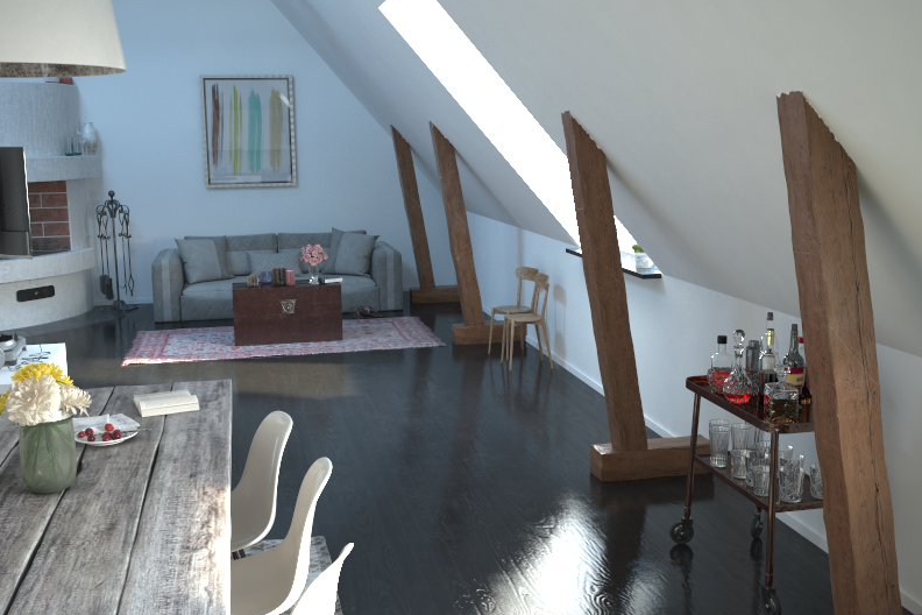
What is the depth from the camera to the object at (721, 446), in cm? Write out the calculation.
Edge pixels: (720, 420), (720, 468)
Actual span across the view ≈ 19.7 cm
Span in pixels = 468 - 420 = 48 px
Focal length ≈ 1030 px
Distance from the camera = focal length * actual span / span in pixels = 1030 * 19.7 / 48 = 422.7 cm
